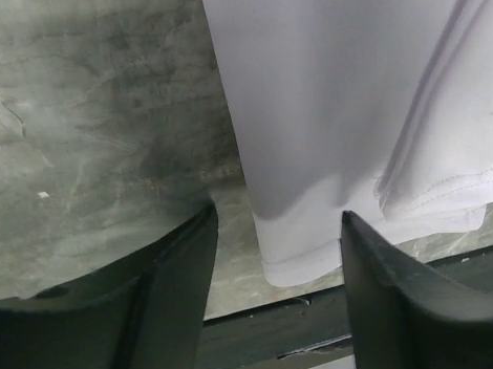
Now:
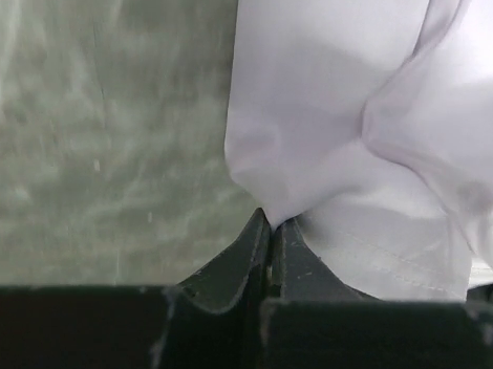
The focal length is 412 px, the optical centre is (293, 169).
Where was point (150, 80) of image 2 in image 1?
[73, 49]
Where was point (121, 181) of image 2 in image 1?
[92, 208]
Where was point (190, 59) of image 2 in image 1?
out of view
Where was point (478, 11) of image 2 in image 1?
out of view
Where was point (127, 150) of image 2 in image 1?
[82, 166]
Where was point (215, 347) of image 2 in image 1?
on the gripper
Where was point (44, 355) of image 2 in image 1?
on the gripper
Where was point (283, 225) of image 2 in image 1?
on the gripper
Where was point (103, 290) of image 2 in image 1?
on the gripper
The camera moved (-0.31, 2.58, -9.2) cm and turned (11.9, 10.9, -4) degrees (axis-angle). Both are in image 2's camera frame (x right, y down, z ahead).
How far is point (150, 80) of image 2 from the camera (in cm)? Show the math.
Same point in image 1: (73, 49)
Lens distortion: small
With the camera's turn undone = (73, 49) rotated by (-11.9, -10.9, 4) degrees = (-20, 110)
Parallax in x = -20 − 150 = -170 px
Pixels from centre = -20 − 293 = -313 px
Depth = (focal length × move right − pixels from centre × move ahead) ÷ parallax = (412 × (-0.31) − (-313) × (-9.2)) ÷ (-170) = (-127.72 − 2879.6) ÷ (-170) = -3007.32 ÷ (-170) = 17.7 cm
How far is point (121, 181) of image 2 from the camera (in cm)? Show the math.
Same point in image 1: (92, 208)
Lens distortion: small
With the camera's turn undone = (92, 208) rotated by (-11.9, -10.9, 4) degrees = (-34, 289)
Parallax in x = -34 − 121 = -155 px
Pixels from centre = -34 − 293 = -327 px
Depth = (focal length × move right − pixels from centre × move ahead) ÷ parallax = (412 × (-0.31) − (-327) × (-9.2)) ÷ (-155) = (-127.72 − 3008.4) ÷ (-155) = -3136.12 ÷ (-155) = 20.2 cm
